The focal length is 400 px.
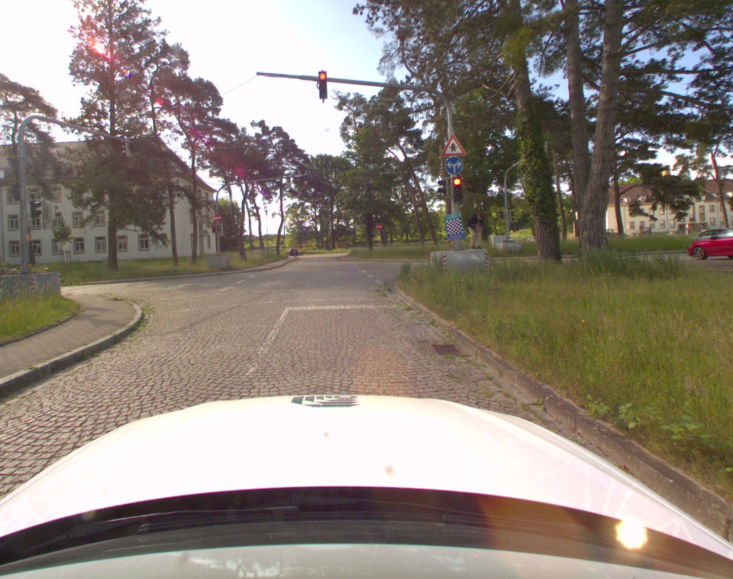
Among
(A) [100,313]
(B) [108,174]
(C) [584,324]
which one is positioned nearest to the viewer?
(C) [584,324]

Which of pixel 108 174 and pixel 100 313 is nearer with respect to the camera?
pixel 100 313

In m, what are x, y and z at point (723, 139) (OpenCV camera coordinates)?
(12.83, -5.46, 15.77)

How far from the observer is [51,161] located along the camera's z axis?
38.3m

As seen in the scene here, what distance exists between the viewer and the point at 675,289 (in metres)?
7.91

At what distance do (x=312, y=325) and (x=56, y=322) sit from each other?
5.91m

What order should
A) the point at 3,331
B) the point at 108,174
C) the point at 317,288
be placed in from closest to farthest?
the point at 3,331 → the point at 317,288 → the point at 108,174

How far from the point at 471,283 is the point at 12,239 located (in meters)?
63.5

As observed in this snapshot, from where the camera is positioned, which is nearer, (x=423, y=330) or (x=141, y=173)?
(x=423, y=330)

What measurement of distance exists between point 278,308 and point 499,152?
38.3 meters

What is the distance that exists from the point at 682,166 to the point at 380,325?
91121 millimetres

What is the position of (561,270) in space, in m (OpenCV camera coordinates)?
(4.98, -0.55, 11.17)

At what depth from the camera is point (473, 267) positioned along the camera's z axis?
11.8m

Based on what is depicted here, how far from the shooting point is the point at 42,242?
48.7m

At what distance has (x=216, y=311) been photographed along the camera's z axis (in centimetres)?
1002

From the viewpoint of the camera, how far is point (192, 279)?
21.2 meters

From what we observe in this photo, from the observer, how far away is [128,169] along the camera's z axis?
26.2 metres

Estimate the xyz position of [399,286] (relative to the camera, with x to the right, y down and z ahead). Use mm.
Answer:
(916, -109, 12518)

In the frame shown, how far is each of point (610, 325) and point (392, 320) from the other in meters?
3.96

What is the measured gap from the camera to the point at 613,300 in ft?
24.7

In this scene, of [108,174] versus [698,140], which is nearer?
[698,140]

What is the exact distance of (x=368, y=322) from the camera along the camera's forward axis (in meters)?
7.94

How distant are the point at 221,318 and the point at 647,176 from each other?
129 ft
